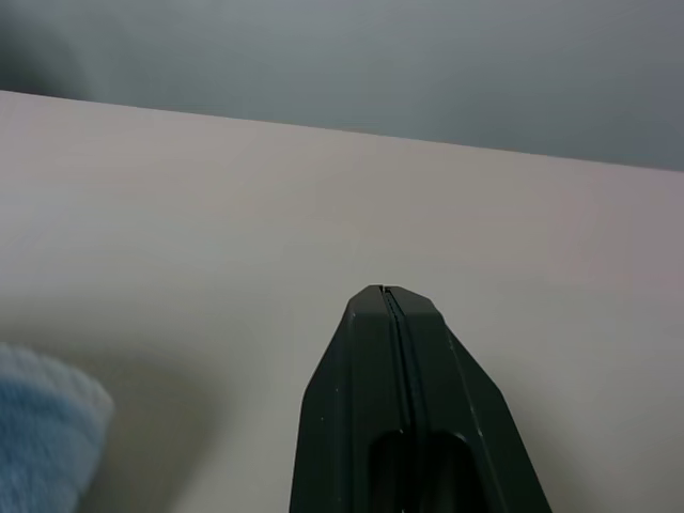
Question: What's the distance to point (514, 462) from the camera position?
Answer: about 5.6 cm

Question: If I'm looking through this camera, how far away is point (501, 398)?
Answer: about 6.4 cm

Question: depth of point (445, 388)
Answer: about 6.3 cm

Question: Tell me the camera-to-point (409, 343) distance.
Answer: about 6.9 cm

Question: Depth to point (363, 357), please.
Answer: about 6.5 cm

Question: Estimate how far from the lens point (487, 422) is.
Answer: about 5.9 cm

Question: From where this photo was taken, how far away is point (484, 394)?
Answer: about 6.3 cm

